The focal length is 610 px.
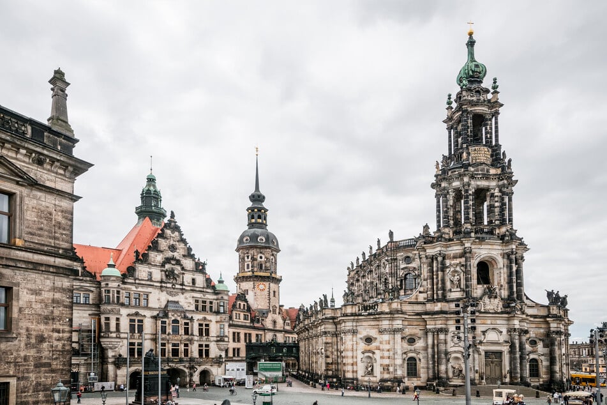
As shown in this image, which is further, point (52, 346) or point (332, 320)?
point (332, 320)

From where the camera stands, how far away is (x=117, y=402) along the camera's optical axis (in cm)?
4834

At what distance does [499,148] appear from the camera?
6900 cm

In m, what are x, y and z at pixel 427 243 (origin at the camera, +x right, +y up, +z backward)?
(13.85, -4.51, -67.50)

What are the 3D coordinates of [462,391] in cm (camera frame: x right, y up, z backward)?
(1570, -1864, -5994)

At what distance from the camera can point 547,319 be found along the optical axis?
65.2m

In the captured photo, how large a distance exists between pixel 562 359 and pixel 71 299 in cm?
5750

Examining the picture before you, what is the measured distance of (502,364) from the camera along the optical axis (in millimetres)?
62281

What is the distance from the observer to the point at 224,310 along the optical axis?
79.1 meters

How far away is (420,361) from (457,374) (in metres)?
4.03

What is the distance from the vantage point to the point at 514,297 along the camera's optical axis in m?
64.1

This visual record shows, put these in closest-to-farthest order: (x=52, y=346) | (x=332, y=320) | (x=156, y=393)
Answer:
(x=52, y=346)
(x=156, y=393)
(x=332, y=320)

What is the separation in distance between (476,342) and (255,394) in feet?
88.0

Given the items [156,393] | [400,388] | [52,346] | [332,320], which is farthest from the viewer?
[332,320]

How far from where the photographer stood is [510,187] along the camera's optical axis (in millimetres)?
67438

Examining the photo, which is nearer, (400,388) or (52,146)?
(52,146)

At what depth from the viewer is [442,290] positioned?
65500 millimetres

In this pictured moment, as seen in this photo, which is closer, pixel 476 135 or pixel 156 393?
pixel 156 393

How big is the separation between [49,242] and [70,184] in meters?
2.40

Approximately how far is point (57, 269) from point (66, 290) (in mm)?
856

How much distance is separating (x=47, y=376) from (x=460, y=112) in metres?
58.3

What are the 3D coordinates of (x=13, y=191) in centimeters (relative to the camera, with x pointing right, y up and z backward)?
(-972, 37, -2034)

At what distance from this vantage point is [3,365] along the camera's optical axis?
19.4 m
